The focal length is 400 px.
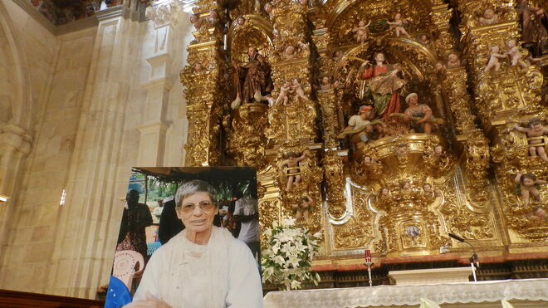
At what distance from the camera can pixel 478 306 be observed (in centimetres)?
341

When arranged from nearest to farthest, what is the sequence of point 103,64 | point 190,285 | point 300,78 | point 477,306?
point 190,285, point 477,306, point 300,78, point 103,64

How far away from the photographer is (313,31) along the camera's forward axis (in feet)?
26.9

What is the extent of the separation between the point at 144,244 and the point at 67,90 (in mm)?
8789

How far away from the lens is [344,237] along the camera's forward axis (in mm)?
6754

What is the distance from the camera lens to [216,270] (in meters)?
2.89

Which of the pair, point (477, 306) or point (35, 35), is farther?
point (35, 35)

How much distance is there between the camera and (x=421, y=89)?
25.8ft

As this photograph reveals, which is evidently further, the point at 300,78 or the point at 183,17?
the point at 183,17

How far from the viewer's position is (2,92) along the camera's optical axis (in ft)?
31.2

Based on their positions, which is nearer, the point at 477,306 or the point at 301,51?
the point at 477,306

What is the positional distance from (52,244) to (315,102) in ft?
20.6

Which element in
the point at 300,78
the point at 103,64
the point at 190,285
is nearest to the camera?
the point at 190,285

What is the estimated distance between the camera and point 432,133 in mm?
6711

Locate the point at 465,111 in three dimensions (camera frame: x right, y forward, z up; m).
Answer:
(3.21, 6.79, 0.71)

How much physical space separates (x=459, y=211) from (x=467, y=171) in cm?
65

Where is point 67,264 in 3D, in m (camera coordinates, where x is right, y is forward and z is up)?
(-4.02, 7.89, -2.15)

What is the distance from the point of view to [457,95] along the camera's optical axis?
22.8ft

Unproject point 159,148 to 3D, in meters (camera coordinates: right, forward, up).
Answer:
(-2.45, 8.62, 0.12)

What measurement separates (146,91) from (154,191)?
710 cm

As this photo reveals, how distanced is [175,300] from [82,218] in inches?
249

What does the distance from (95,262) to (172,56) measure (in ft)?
16.2

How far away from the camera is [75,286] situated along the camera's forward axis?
768 cm
